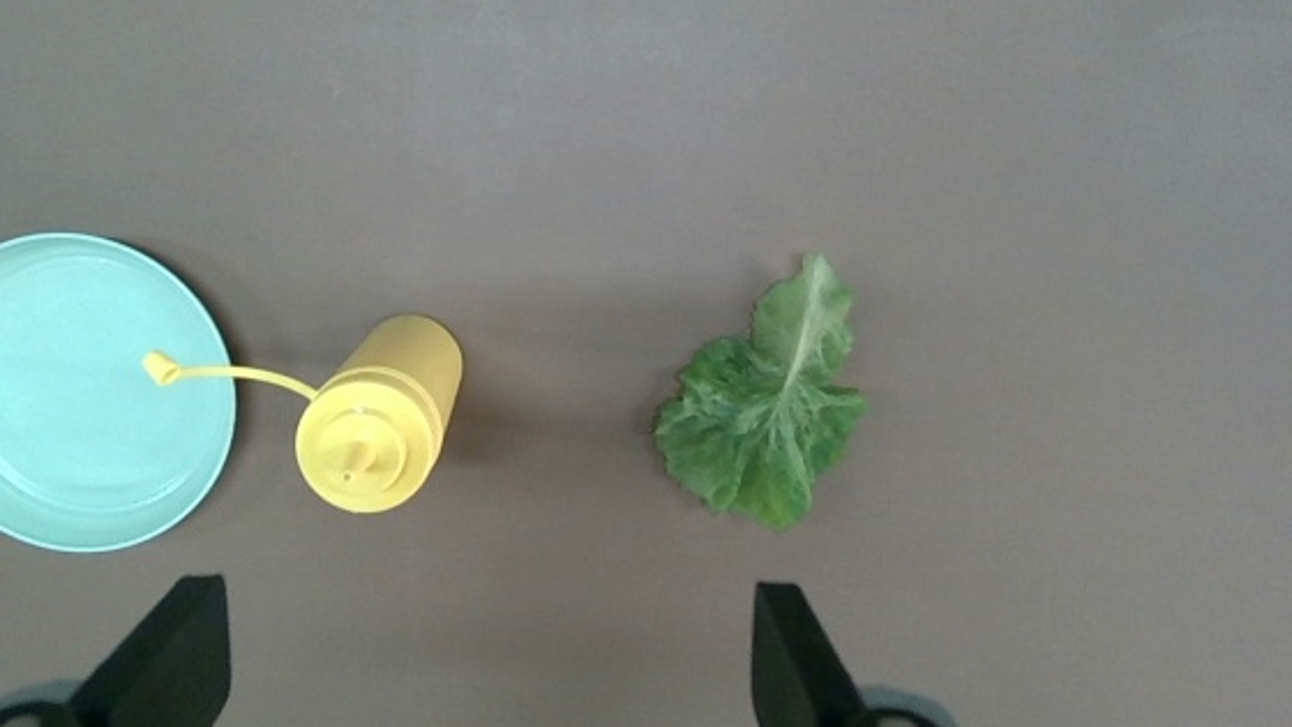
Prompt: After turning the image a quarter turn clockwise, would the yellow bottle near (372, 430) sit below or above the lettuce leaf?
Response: above

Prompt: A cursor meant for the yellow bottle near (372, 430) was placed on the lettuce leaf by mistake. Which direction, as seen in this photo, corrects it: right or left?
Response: left

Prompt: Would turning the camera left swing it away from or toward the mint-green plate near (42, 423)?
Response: toward

